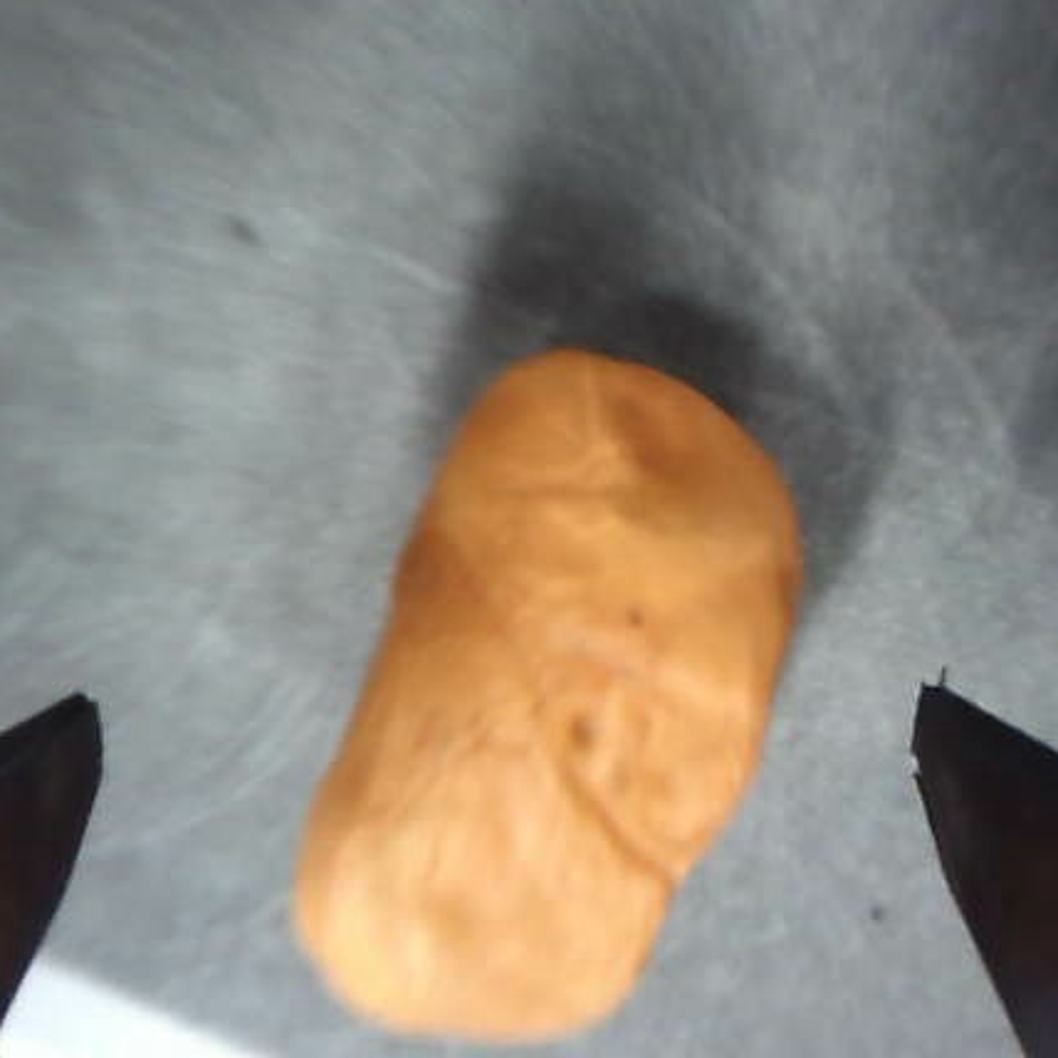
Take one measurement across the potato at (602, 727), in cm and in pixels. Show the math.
Physical size ≈ 4.7 cm
Edges: (379, 647), (747, 779)
Apparent size = sqrt((747 - 379)^2 + (779 - 647)^2) = 391 px
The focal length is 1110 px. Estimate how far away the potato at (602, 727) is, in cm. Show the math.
Depth = focal length * physical size / apparent size = 1110 * 4.7 / 391 = 13.3 cm
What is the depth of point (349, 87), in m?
0.171
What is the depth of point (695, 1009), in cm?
18.8
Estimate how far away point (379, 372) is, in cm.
17.8
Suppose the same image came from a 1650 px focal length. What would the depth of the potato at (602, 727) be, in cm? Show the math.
Depth = focal length * physical size / apparent size = 1650 * 4.7 / 391 = 19.8 cm
